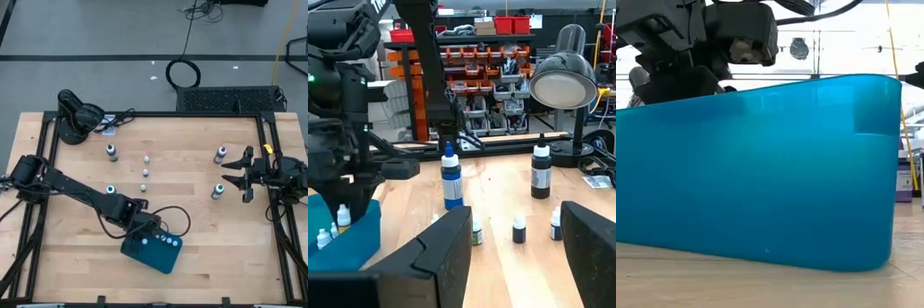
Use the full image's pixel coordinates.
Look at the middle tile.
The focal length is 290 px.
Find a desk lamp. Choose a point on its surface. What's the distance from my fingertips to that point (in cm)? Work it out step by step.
Where the fingertips would meet: at (517, 212), depth: about 10.9 cm
Desk lamp: at (565, 81), depth: about 52.9 cm
Ahead = object depth - fingertip depth = 52.9 - 10.9 = 42.0 cm
Right of the fingertips: about 12.8 cm
Down from the fingertips: about -16.9 cm
Distance = sqrt(ahead^2 + right^2 + down^2) = sqrt(42.0^2 + 12.8^2 + (-16.9)^2) = 47.0 cm
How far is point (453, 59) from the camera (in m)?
2.31
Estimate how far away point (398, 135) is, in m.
3.01
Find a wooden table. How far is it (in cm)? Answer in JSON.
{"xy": [514, 259], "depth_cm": 38.2}
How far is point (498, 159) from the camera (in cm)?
74.6
